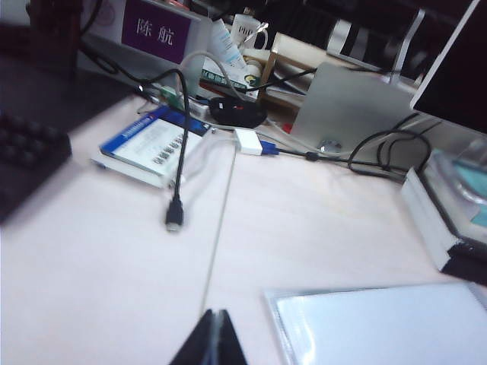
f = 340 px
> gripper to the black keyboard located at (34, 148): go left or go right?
Easy: left.
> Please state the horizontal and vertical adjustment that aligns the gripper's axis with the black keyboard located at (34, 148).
Shift 0.219 m left and 0.065 m down.
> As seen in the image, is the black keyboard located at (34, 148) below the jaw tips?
No.
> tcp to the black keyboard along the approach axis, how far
Approximately 0.269 m.
